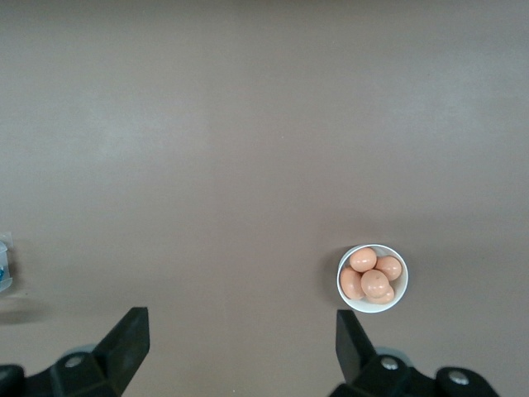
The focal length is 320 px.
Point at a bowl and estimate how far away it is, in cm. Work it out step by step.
Pixel: (362, 305)
Edges: (372, 244), (372, 313)
Span in pixels = 313 - 244 = 69 px
True span ≈ 11.4 cm
Distance = focal length * true span / span in pixels = 320 * 11.4 / 69 = 52.9 cm
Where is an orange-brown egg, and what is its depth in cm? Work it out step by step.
Pixel: (350, 277)
Edges: (347, 267), (354, 300)
Span in pixels = sqrt((354 - 347)^2 + (300 - 267)^2) = 34 px
True span ≈ 5.4 cm
Distance = focal length * true span / span in pixels = 320 * 5.4 / 34 = 50.8 cm
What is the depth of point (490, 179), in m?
0.550
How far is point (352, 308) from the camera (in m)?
0.577
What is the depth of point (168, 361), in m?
0.596
